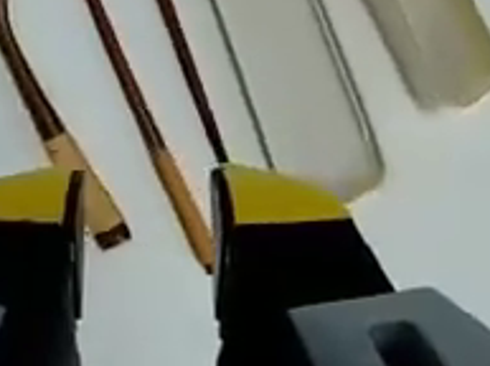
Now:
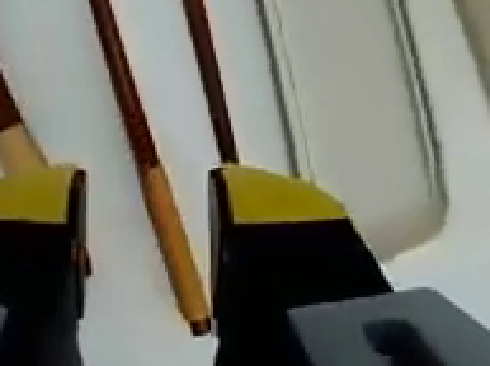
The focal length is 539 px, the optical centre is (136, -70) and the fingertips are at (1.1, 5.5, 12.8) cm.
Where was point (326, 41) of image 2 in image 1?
[276, 57]
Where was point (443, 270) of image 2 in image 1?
[388, 220]
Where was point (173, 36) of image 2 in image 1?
[168, 64]
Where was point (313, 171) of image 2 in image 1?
[278, 151]
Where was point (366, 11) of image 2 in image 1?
[304, 33]
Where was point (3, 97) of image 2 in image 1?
[49, 113]
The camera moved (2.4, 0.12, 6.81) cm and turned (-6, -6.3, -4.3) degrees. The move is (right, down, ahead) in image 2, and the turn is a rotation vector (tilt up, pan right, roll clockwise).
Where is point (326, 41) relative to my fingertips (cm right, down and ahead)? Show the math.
In image 1: (276, 57)
Lens distortion: significant, but it mostly cancels in the depth
Without the rotation = (276, 57) rotated by (6, 6.3, 4.3) degrees = (330, 14)
Parallax in y = 14 - 41 = -27 px
Pixels from centre = 14 - (-70) = 84 px
Depth = (focal length × move down - pixels from centre × move ahead) / parallax = (539 × 0.12 - 84 × 6.81) / (-27) = (64.68 - 572.04) / (-27) = -507.36 / (-27) = 18.8 cm
Right of the camera ≈ 7.0 cm
Down from the camera ≈ 4.1 cm
From the fingertips = (right, down, depth) - fingertips = (7.0, 4.1, 18.8) - (1.1, 5.5, 12.8) = (5.9, -1.4, 6.0) cm
Between the fingers? no
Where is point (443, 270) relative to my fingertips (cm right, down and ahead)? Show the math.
In image 1: (388, 220)
Lens distortion: too large to triangulate
Estimated depth ≈ 14.8 cm
Right of the camera ≈ 11.6 cm
Down from the camera ≈ 12.8 cm
From the fingertips = (right, down, depth) - fingertips = (11.6, 12.8, 14.8) - (1.1, 5.5, 12.8) = (10.5, 7.3, 2.0) cm
Between the fingers? no
